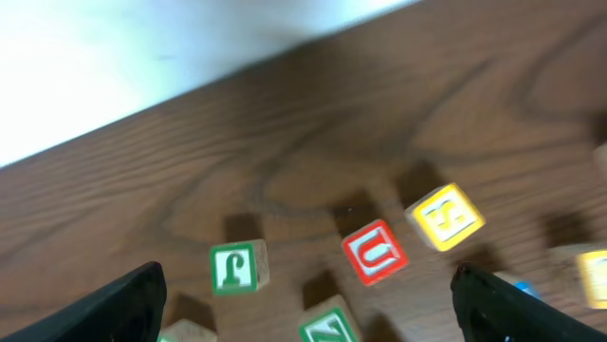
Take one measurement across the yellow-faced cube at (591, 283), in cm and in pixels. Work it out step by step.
Actual size: about 3.0 cm
Edges: (591, 252), (591, 307)
Apparent size = 307 - 252 = 55 px
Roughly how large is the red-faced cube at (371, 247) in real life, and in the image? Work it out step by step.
Actual size: about 3.0 cm
Edges: (361, 229), (387, 274)
Apparent size = sqrt((387 - 361)^2 + (274 - 229)^2) = 52 px
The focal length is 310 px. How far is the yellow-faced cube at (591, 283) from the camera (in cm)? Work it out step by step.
Distance from the camera = focal length * actual size / apparent size = 310 * 3.0 / 55 = 16.9 cm
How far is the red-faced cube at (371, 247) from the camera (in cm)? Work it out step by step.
Distance from the camera = focal length * actual size / apparent size = 310 * 3.0 / 52 = 17.9 cm
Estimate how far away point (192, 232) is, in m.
0.237
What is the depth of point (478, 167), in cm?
21.4
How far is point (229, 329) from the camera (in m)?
0.221
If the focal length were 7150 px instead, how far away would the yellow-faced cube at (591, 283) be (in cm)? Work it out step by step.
Distance from the camera = focal length * actual size / apparent size = 7150 * 3.0 / 55 = 390.0 cm
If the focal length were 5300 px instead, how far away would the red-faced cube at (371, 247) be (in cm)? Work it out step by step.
Distance from the camera = focal length * actual size / apparent size = 5300 * 3.0 / 52 = 305.8 cm
